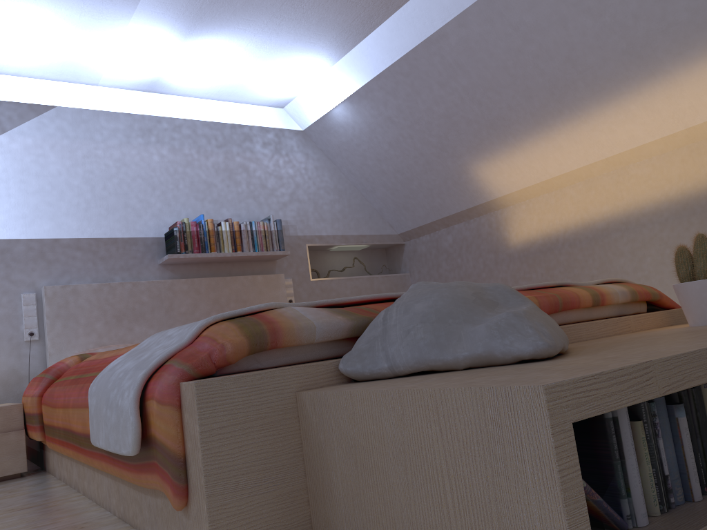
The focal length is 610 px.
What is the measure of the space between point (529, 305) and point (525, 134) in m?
2.78

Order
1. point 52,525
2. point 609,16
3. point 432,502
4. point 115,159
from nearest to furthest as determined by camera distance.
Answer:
point 432,502 < point 52,525 < point 609,16 < point 115,159

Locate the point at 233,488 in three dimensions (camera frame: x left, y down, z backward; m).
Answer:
(0.23, 0.43, -1.17)

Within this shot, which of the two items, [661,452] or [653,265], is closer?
[661,452]

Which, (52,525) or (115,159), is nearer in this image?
(52,525)

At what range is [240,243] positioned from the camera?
4.38 m

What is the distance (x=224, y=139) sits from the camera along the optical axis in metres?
4.69

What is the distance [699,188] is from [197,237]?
3109 millimetres

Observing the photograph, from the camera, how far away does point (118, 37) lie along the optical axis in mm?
3656

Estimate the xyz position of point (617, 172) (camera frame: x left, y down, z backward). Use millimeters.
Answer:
(-1630, -569, -3780)

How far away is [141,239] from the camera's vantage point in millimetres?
4198

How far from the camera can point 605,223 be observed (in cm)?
386

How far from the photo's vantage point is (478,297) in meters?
1.46

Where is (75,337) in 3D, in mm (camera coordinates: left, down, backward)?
(1706, 447, -3759)

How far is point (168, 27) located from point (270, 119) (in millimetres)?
1422

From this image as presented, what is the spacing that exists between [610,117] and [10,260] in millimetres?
3680

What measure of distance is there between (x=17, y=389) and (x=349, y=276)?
2758mm

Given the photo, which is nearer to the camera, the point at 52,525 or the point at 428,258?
the point at 52,525

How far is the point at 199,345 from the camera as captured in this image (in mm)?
1315

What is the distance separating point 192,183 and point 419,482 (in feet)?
12.7

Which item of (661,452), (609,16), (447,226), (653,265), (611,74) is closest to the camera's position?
(661,452)

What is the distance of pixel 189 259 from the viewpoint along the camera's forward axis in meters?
4.20

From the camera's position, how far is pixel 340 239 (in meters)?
5.12
